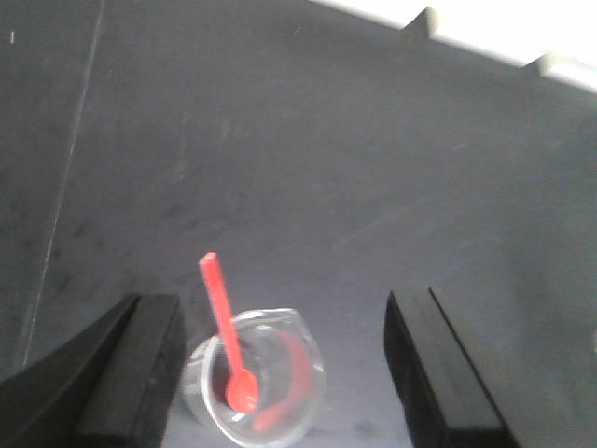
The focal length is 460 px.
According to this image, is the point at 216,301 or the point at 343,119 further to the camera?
the point at 343,119

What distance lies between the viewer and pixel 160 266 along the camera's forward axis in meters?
0.286

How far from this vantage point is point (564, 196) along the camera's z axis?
1.485 ft

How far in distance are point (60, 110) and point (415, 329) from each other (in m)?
0.283

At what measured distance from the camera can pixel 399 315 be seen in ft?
0.330

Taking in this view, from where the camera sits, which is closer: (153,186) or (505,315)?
(153,186)

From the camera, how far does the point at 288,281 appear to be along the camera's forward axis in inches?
12.32

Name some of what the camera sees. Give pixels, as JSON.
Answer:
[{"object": "small glass beaker", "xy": [298, 391]}]

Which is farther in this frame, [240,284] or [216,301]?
[240,284]

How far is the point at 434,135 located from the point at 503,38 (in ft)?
0.510

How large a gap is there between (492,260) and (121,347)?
361mm

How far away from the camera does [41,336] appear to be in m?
0.247

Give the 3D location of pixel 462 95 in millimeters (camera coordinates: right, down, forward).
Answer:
(171, -105, 455)

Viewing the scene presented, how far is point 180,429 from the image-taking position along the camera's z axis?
25.4 cm

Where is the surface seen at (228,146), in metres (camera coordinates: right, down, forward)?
(-0.044, -0.041, 0.336)

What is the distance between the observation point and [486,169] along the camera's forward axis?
1.402 feet

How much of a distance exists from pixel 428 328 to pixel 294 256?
0.228m

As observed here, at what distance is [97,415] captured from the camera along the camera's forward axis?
7.4 cm
